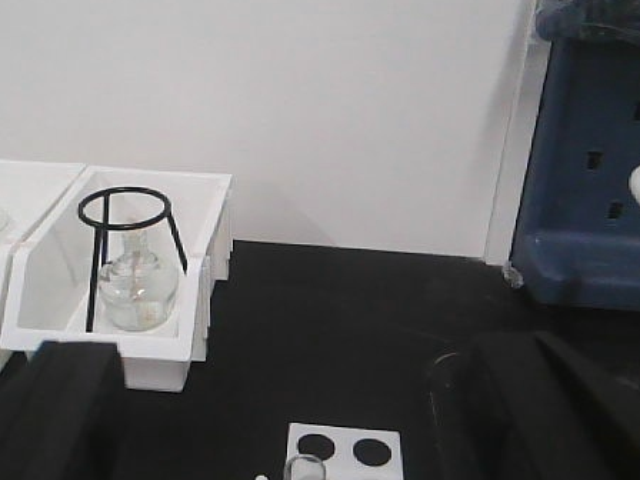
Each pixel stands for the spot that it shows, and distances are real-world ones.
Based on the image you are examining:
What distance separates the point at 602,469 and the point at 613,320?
696 mm

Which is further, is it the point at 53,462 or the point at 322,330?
the point at 322,330

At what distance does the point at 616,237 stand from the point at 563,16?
272 mm

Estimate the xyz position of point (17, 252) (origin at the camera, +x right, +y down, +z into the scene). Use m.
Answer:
(-0.246, 0.010, 0.572)

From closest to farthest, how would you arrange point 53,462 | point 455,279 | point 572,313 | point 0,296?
point 53,462 → point 0,296 → point 572,313 → point 455,279

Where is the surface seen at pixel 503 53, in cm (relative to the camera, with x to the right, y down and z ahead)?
(18.6, -18.9, 71.8)

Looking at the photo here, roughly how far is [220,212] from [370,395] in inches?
8.51

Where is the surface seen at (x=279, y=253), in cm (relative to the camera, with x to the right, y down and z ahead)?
(-4.7, 1.6, 81.2)

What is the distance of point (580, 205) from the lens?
0.760m

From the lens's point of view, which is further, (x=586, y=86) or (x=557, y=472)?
(x=586, y=86)

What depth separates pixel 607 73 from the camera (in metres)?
0.692

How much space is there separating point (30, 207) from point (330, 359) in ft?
1.188

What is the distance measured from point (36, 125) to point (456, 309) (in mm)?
501

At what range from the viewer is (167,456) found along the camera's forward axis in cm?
54.4

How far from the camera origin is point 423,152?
0.773 m

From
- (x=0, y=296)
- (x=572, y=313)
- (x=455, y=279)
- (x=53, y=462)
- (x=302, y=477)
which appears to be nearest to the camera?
(x=53, y=462)

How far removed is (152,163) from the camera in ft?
2.610

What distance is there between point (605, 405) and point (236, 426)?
511 mm

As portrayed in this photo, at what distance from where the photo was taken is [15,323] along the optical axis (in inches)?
22.02

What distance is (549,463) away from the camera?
8.3 cm

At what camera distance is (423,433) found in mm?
582

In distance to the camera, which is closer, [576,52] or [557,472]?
[557,472]

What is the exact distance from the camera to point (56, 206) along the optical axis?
0.656 m
